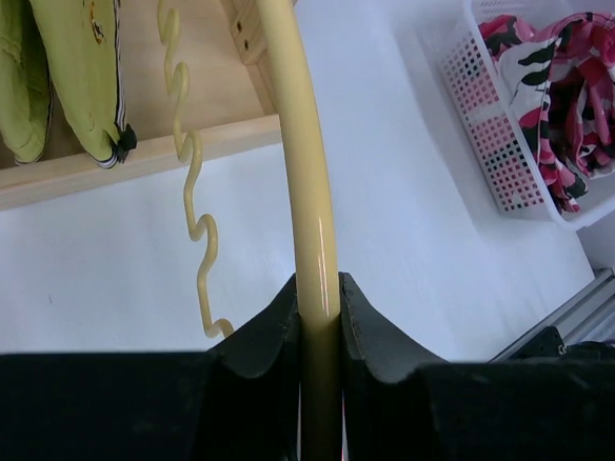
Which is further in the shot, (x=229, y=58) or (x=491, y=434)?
(x=229, y=58)

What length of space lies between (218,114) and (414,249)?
29.3 cm

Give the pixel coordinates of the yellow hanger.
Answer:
[309, 187]

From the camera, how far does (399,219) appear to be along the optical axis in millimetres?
533

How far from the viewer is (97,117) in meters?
0.285

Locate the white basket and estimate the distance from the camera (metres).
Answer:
(472, 114), 0.586 metres

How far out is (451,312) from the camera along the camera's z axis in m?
0.539

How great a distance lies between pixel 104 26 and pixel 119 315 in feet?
0.790

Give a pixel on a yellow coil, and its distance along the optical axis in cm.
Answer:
(190, 189), 41.6 cm

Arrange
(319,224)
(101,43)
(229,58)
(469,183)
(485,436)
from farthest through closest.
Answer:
1. (469,183)
2. (229,58)
3. (101,43)
4. (319,224)
5. (485,436)

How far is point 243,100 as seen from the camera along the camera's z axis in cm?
46.3

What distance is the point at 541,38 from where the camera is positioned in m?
0.465

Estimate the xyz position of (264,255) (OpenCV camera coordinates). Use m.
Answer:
(-0.046, 0.027, 0.444)

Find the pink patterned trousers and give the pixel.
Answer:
(556, 82)

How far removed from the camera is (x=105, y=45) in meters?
0.319

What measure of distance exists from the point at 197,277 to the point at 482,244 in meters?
0.408

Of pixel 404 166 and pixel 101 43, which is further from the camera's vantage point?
pixel 404 166

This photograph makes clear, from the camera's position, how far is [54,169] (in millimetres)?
327

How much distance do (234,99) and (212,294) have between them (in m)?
0.215

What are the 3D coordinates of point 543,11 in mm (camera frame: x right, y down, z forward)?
(383, -355, 647)

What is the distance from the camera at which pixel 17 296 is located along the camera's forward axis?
0.342 m
